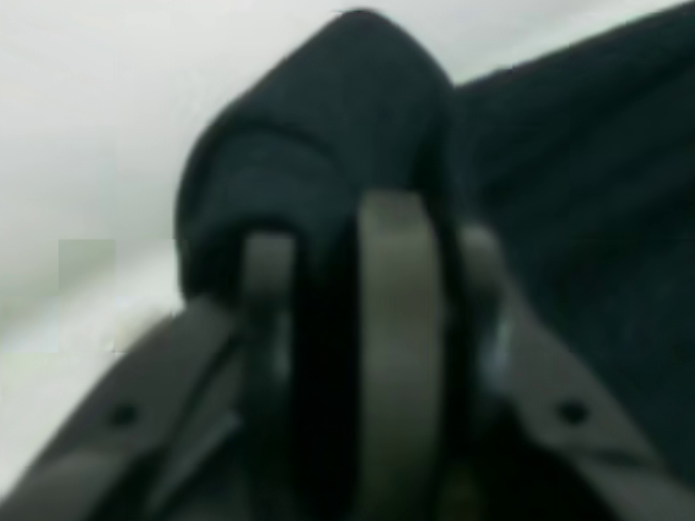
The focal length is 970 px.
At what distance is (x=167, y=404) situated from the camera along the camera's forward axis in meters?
0.089

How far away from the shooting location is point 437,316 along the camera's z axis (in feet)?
0.318

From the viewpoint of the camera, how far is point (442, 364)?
96 millimetres

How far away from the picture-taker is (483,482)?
0.309 feet

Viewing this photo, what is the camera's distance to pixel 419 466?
0.095 m

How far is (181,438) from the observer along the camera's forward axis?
0.085m

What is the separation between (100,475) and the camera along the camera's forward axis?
7.7 cm

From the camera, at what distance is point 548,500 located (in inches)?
3.22
